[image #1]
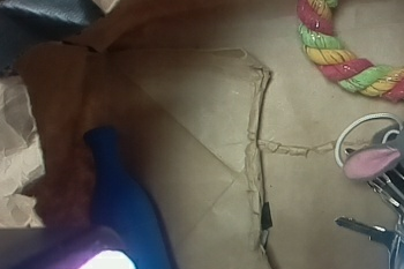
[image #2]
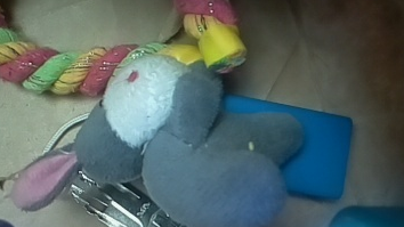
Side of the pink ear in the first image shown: right.
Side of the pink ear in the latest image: left.
